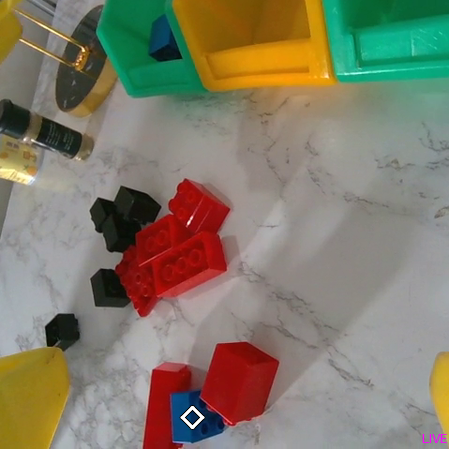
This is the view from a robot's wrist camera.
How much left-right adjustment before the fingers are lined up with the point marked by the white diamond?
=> Close to 3.8 cm left.
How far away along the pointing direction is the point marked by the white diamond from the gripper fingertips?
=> Close to 10.1 cm.
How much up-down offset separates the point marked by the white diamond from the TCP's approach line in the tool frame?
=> Just 14.7 cm down.
